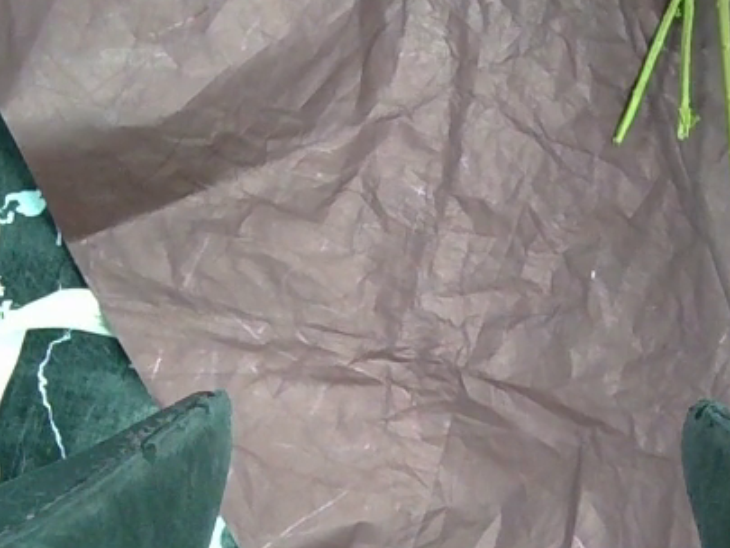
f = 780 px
- How far away from the viewer does the point at (525, 190) sit, in cm? A rough figure will do. Leave out the unit.
= 35
- How far away from the viewer does the point at (390, 527) sit, in cm? A rough figure will do. Leave out the unit.
= 31
- How far away from the viewer does the point at (655, 282) sit, in cm? A rough figure will do. Leave out the unit.
= 37
- How far away from the viewer does the point at (130, 188) sit, in cm? A rough figure will do. Leave out the unit.
= 29
- How far away from the viewer does the point at (307, 309) sit, in cm? A rough figure will do. Leave out the unit.
= 32
- How far away from the viewer does the point at (483, 157) sit, in cm? A rough figure will do. Leave out the unit.
= 35
- I need the actual distance from the point at (483, 157) to the point at (307, 309), not the on-screen one. (in cm) A rough figure will do. Leave out the unit.
= 10
